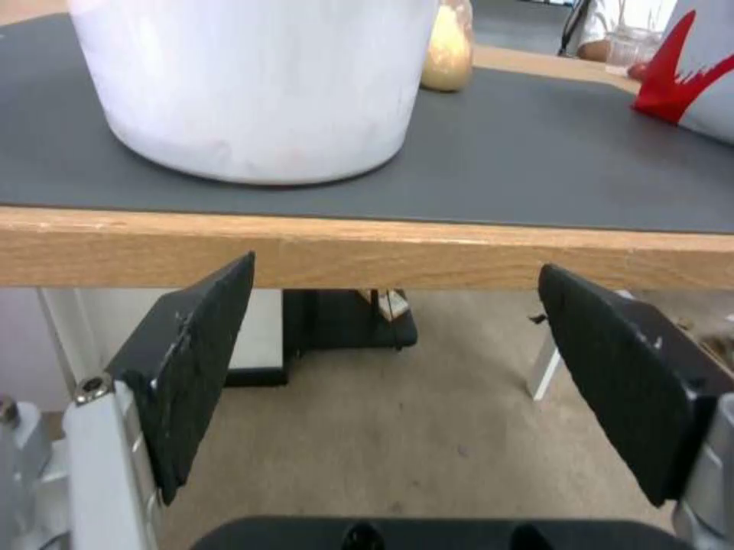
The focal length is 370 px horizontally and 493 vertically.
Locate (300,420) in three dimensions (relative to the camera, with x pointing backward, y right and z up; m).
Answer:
(-1.054, -0.188, -0.306)

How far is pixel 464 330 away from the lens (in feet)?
4.610

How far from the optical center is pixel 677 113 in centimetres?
43.0

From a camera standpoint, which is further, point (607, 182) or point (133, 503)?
point (607, 182)

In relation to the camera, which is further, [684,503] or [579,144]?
[579,144]

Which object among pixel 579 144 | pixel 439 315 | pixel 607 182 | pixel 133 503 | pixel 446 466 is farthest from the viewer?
pixel 439 315

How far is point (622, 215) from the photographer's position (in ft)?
0.760

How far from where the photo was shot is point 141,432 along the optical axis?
0.075 metres

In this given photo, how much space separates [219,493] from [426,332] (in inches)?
30.74

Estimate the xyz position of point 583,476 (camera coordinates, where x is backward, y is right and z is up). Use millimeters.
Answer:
(-1036, 609, -421)

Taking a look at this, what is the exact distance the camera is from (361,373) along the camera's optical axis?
1197 millimetres

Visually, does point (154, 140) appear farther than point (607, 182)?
No

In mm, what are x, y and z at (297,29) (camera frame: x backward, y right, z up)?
(-170, -32, 85)

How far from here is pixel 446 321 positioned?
4.677ft

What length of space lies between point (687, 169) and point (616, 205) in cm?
13.2

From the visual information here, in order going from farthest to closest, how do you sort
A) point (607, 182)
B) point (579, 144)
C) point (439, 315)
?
point (439, 315) → point (579, 144) → point (607, 182)

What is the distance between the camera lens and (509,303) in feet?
5.151

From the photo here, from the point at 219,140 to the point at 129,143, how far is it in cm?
5.8

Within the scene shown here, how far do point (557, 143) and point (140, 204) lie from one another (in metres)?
0.314

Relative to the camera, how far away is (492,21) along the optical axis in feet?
9.443

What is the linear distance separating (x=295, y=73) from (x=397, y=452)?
0.954 metres

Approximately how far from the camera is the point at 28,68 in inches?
11.48

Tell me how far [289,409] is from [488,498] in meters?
0.569
